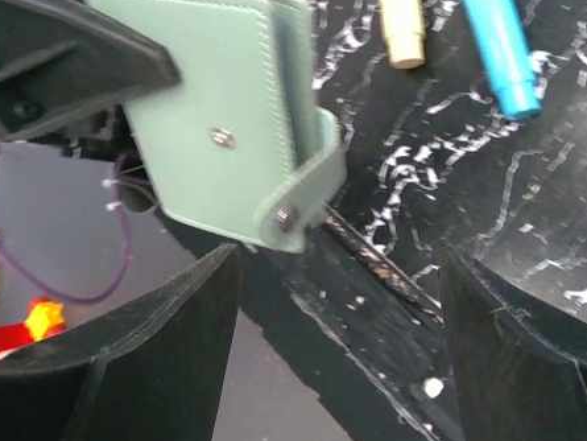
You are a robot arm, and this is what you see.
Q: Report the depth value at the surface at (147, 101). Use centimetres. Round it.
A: 19 centimetres
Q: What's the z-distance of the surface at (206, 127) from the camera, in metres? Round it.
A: 0.18 metres
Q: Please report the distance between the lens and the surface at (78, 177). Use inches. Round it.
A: 26 inches
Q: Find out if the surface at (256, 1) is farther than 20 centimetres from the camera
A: no
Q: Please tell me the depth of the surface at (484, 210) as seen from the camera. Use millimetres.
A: 383 millimetres
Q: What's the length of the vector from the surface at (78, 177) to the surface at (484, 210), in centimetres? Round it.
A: 50 centimetres
